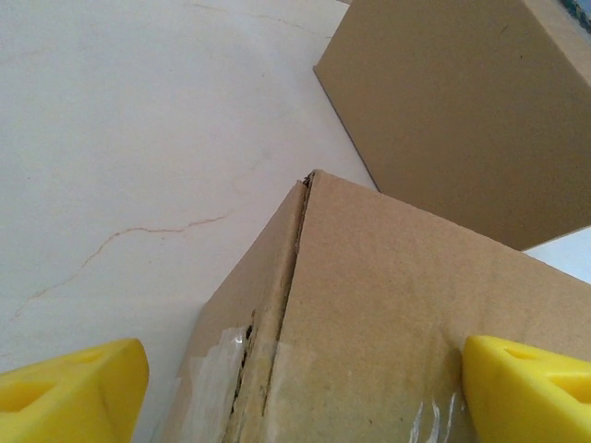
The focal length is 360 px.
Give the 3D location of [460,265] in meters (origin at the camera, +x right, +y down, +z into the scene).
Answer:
(0.048, 0.013, 0.107)

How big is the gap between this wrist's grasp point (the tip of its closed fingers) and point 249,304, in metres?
0.019

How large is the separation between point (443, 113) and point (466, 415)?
21.4 cm

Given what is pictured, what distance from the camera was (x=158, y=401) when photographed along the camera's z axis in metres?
0.179

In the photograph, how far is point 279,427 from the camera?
0.069 m

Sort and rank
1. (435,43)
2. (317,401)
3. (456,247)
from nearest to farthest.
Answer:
(317,401)
(456,247)
(435,43)

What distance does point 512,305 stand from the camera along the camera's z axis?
0.108m

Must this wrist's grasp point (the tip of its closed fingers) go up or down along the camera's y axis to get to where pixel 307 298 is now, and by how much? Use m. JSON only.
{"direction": "up", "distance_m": 0.017}

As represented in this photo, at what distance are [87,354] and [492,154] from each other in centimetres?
24.1

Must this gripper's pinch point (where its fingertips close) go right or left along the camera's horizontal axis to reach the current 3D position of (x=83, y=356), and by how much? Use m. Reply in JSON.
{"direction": "left", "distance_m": 0.050}

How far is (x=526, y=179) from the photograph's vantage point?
21.8 cm

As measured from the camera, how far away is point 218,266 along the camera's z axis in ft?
0.707

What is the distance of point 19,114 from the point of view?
20.3 centimetres

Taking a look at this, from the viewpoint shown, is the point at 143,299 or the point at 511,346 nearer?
the point at 511,346

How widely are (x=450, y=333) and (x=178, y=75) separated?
241 millimetres

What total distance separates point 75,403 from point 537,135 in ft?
0.795

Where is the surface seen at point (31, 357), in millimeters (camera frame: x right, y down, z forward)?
(-122, 63, 166)

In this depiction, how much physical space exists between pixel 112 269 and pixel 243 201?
0.087 m

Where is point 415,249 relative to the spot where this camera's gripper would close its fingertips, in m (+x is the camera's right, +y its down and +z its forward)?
(0.032, -0.027, 0.009)

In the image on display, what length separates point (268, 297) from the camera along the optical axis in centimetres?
8.0

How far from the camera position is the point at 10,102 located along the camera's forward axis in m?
0.203

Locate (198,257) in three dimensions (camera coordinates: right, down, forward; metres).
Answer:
(-0.057, 0.022, 0.213)

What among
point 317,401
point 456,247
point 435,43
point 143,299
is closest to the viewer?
point 317,401

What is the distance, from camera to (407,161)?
0.956 feet

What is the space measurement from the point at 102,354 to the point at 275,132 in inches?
8.36

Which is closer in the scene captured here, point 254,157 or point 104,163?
point 104,163

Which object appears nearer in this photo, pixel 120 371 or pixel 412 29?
pixel 120 371
